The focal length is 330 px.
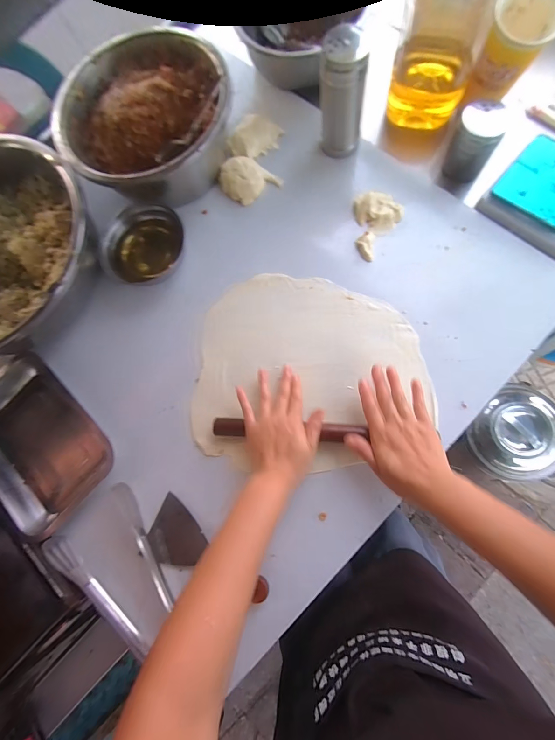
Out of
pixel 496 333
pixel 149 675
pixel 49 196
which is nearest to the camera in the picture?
pixel 149 675

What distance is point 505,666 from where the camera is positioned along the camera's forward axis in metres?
0.444

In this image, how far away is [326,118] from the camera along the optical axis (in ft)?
1.658

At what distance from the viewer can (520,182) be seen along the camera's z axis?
47.9 centimetres

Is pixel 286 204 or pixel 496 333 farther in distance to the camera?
pixel 286 204

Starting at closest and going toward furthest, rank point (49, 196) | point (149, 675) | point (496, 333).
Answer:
point (149, 675), point (496, 333), point (49, 196)

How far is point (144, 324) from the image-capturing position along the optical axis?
0.596m

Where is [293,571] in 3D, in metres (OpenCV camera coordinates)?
(0.022, 0.274, 0.445)

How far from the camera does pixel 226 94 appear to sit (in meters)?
0.468

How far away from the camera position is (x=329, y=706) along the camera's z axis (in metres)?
0.392

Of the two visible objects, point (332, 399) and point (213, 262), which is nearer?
point (332, 399)

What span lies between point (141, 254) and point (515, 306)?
0.582 metres

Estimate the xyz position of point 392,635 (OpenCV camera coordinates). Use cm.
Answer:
(15.9, 36.5, 45.1)

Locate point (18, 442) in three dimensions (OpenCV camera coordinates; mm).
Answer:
(-422, 117, 535)

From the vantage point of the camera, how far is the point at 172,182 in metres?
0.511

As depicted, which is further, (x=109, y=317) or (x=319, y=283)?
(x=109, y=317)

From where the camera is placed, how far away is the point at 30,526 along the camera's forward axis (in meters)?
0.475

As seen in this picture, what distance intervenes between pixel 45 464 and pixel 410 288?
0.636 metres

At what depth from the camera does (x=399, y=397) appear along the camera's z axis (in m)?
0.433

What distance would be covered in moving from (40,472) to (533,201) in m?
0.855

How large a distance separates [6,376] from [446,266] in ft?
2.348

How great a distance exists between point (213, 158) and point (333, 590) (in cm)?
77.7

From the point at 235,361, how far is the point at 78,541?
348mm
